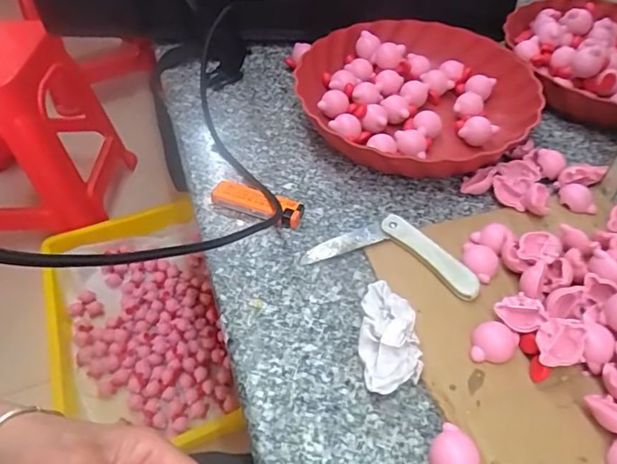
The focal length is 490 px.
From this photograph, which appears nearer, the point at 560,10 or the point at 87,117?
the point at 560,10

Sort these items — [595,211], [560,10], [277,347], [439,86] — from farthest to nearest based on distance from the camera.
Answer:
1. [560,10]
2. [439,86]
3. [595,211]
4. [277,347]

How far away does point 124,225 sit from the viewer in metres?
1.337

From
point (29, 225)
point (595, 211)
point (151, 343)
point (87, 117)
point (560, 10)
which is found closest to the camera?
point (595, 211)

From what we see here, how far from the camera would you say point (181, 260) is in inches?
51.27

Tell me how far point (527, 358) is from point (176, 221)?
113.7cm

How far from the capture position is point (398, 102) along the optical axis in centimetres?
49.4

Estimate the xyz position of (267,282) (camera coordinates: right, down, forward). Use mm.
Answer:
(-31, 39, 385)

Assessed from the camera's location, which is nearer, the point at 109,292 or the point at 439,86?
the point at 439,86

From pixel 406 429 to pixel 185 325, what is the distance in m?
0.924

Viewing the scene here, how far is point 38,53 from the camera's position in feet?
3.992

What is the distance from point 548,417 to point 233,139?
372 millimetres

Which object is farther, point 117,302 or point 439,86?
point 117,302

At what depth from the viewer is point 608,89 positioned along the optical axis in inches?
18.41

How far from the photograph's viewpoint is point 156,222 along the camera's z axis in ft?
4.386

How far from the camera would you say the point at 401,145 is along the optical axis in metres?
0.457

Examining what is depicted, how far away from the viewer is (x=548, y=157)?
439 mm

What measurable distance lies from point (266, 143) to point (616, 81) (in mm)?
364

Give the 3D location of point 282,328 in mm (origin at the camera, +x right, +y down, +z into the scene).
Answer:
(-18, 70, 360)

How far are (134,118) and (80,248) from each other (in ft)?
2.542

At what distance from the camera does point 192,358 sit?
3.697ft

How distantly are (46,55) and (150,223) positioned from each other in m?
0.478

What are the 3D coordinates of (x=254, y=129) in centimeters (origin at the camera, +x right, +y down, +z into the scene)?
(-5.7, -10.9, 51.5)
